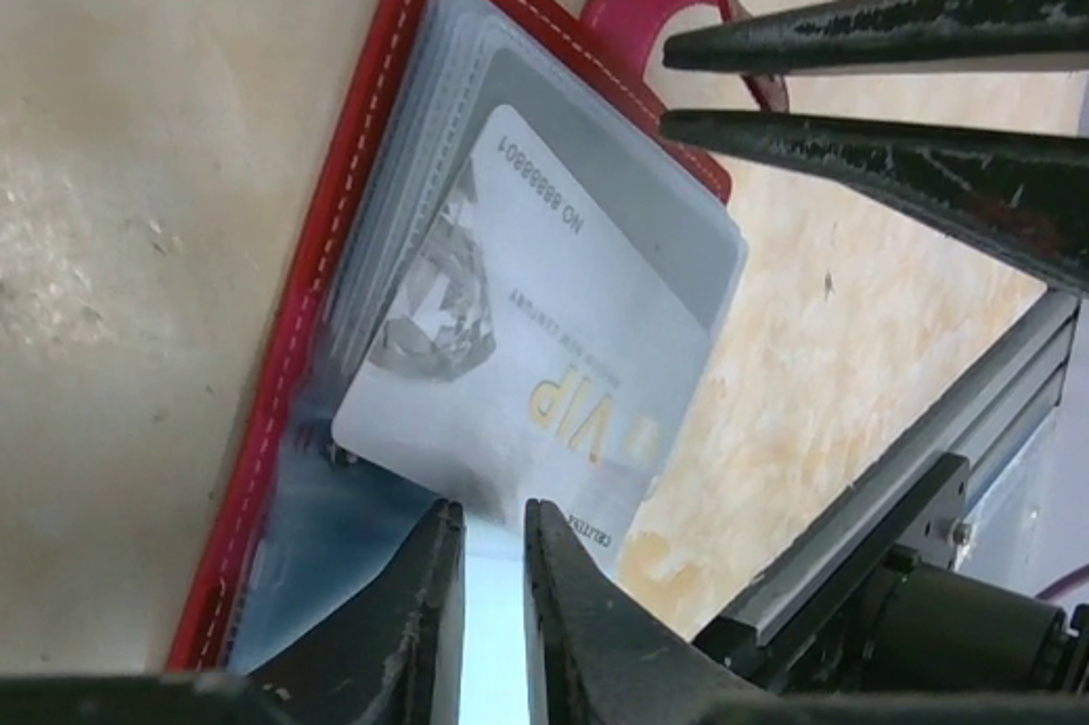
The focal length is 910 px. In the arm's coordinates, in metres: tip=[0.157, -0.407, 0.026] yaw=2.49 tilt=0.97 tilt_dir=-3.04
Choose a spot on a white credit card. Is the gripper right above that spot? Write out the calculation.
White credit card: at (524, 384)
Where the gripper would land: (426, 498)
Gap right in the picture ≈ 0.009 m
Gap up in the picture ≈ 0.021 m
Picture right, in the arm's axes = (cos(yaw), sin(yaw)) = (cos(2.49), sin(2.49)) = (-0.795, 0.606)
Picture up, in the arm's axes = (-sin(yaw), cos(yaw)) = (-0.606, -0.795)
Move = gap right × picture right + gap up × picture up = 0.009 × (-0.795, 0.606) + 0.021 × (-0.606, -0.795) = (-0.020, -0.011) m
Target = tip + move = (0.157, -0.407) + (-0.020, -0.011) = (0.137, -0.418) m
Length of the move = √((-0.020)² + (-0.011)²) = 0.023 m
Lined up (within 0.02 m)? 0.023 ≥ 0.02, so no
